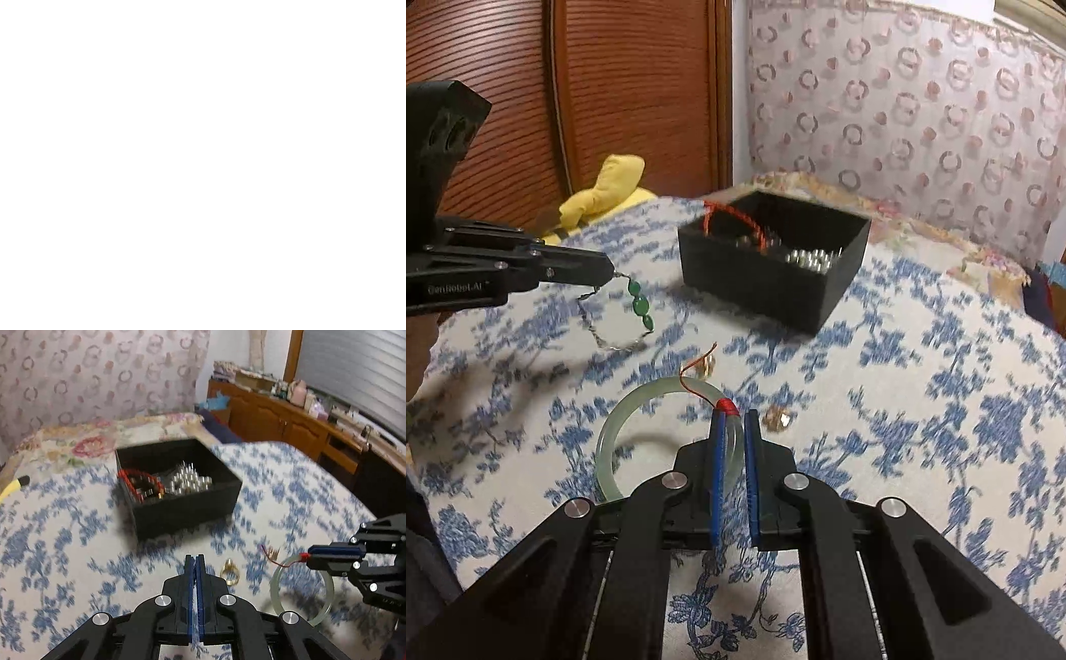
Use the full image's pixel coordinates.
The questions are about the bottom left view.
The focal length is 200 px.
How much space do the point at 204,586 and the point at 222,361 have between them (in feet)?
8.262

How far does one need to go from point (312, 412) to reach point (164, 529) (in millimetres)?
1566

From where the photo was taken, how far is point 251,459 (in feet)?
1.319

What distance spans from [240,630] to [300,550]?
21.1 cm

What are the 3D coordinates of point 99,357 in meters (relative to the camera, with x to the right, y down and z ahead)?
(-0.939, -1.327, 1.359)

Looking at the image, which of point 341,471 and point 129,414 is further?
point 129,414

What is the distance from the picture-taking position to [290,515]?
0.283 metres

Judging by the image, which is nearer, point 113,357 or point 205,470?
point 205,470

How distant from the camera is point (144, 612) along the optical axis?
0.066 metres

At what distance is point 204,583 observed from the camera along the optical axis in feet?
0.298

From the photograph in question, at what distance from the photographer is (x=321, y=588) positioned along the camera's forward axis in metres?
0.190

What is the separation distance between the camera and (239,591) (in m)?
0.182

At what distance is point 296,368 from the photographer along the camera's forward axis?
5.233 ft

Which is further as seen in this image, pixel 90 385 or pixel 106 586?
pixel 90 385

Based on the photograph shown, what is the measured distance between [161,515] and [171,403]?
84.42 inches

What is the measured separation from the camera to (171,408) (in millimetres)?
2090

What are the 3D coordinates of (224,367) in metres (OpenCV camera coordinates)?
(0.262, -1.442, 1.914)
